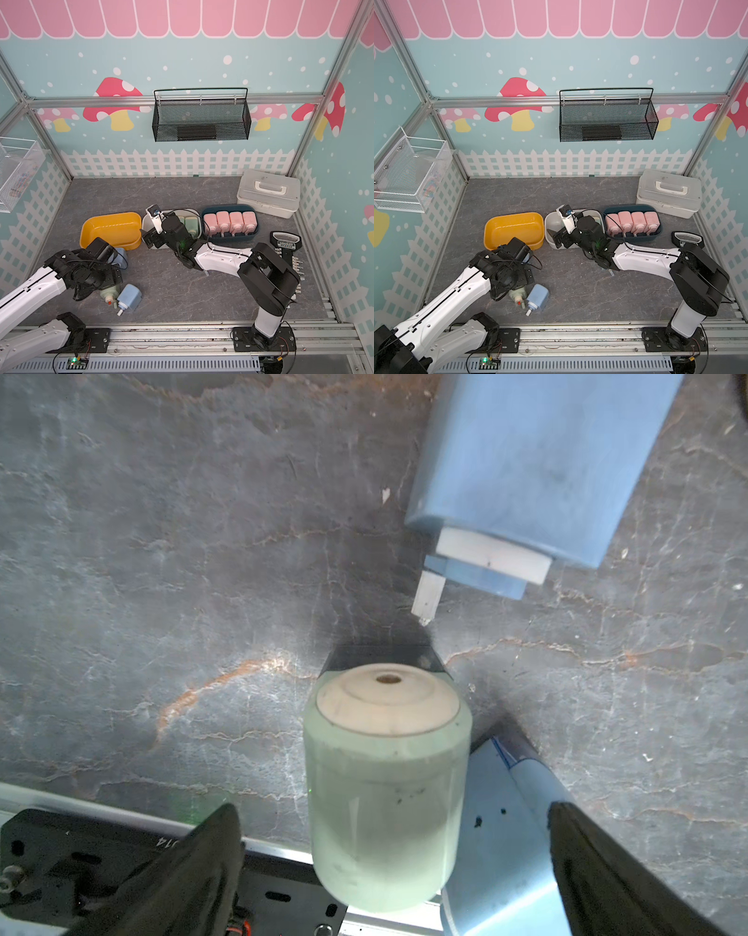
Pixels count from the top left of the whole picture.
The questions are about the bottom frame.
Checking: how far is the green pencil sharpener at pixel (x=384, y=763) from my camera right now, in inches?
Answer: about 3.3 in
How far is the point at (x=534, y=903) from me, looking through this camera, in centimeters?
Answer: about 11.3 cm
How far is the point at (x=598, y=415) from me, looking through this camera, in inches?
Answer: about 2.8 in
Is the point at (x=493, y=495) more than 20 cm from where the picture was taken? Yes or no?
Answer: no
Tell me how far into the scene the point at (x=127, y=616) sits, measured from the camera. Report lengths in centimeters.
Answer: about 16.2 cm
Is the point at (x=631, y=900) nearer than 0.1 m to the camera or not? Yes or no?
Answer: yes
